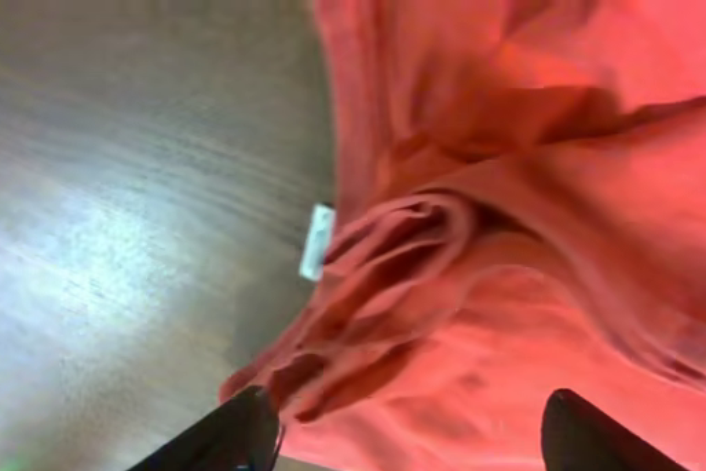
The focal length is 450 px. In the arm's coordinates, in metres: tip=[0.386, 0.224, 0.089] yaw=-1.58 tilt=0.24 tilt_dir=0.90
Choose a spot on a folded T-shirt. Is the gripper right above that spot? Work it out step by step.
Folded T-shirt: pixel (632, 207)
Where the gripper would land: (439, 306)
Gap right in the picture ≈ 0.060 m
Gap up in the picture ≈ 0.033 m
Picture right, in the arm's axes = (cos(yaw), sin(yaw)) = (cos(-1.58), sin(-1.58)) = (-0.009, -1.000)
Picture up, in the arm's axes = (-sin(yaw), cos(yaw)) = (1.000, -0.009)
Move = gap right · picture right + gap up · picture up = 0.060 · (-0.009, -1.000) + 0.033 · (1.000, -0.009) = (0.032, -0.060) m
New position = tip + move = (0.386, 0.224) + (0.032, -0.060) = (0.418, 0.164) m
Distance to move = √(0.032² + (-0.060)²) = 0.068 m
Lined up (within 0.02 m)? 0.068 ≥ 0.02, so no
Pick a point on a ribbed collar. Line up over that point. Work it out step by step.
Ribbed collar: pixel (412, 236)
Where the gripper would land: (439, 306)
Gap right in the picture ≈ -0.009 m
Gap up in the picture ≈ 0.023 m
Picture right, in the arm's axes = (cos(yaw), sin(yaw)) = (cos(-1.58), sin(-1.58)) = (-0.009, -1.000)
Picture up, in the arm's axes = (-sin(yaw), cos(yaw)) = (1.000, -0.009)
Move = gap right · picture right + gap up · picture up = -0.009 · (-0.009, -1.000) + 0.023 · (1.000, -0.009) = (0.023, 0.009) m
New position = tip + move = (0.386, 0.224) + (0.023, 0.009) = (0.409, 0.233) m
Distance to move = √(0.023² + 0.009²) = 0.025 m
Lined up before moving (within 0.02 m)? 0.025 ≥ 0.02, so no
